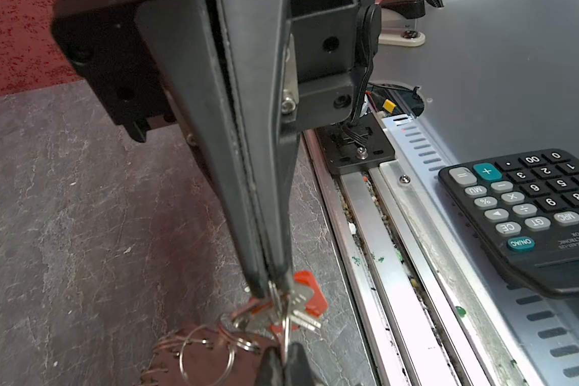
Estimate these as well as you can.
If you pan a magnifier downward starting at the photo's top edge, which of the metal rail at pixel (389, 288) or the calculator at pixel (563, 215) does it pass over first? The calculator
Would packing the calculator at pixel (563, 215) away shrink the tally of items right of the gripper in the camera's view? Yes
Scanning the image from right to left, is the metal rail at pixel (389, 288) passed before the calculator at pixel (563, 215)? No
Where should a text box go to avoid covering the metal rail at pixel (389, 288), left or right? Left
